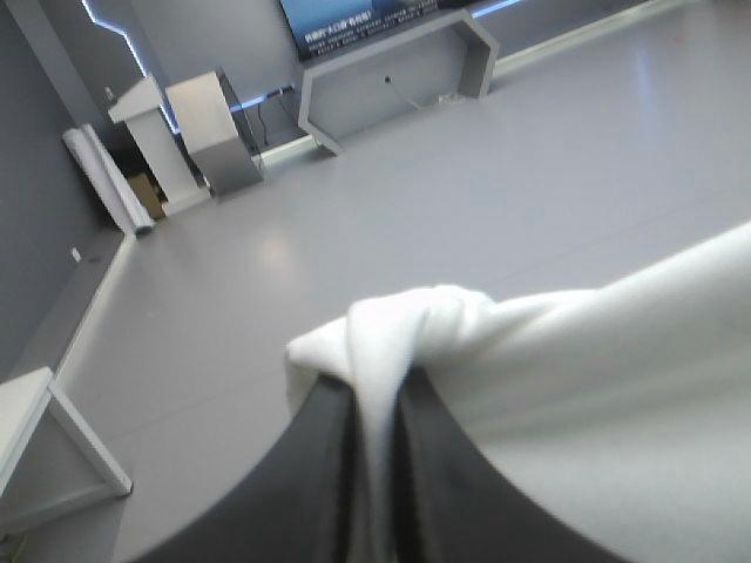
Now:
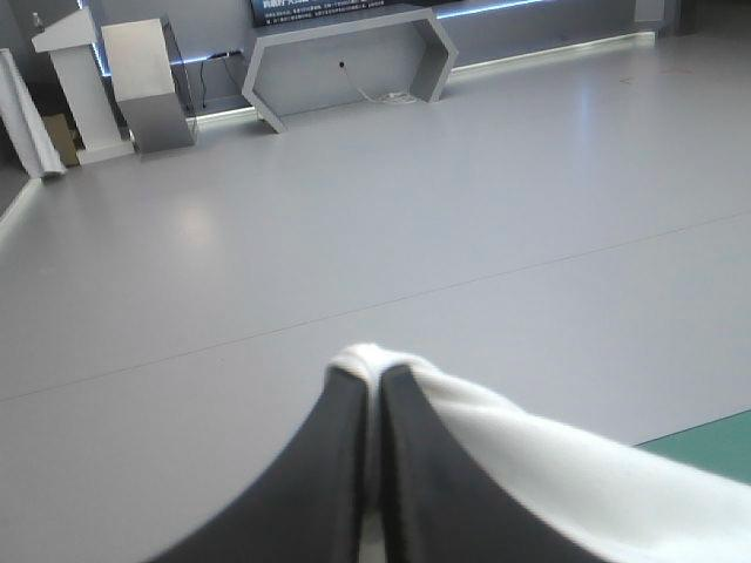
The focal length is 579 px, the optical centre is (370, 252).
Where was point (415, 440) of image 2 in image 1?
on the gripper
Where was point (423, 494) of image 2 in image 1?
on the gripper
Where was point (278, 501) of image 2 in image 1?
on the gripper
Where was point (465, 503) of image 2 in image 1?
on the gripper
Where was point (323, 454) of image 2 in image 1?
on the gripper
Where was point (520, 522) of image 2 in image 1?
on the gripper
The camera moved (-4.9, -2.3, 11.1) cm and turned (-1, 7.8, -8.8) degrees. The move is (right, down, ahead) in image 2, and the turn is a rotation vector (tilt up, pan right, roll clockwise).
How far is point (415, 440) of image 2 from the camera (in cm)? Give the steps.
Same point in image 1: it moves with the camera, so can't triangulate
Depth by eye ≈ 8.7 cm
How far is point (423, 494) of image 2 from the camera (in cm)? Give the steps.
Same point in image 1: it moves with the camera, so can't triangulate
Depth by eye ≈ 7.2 cm
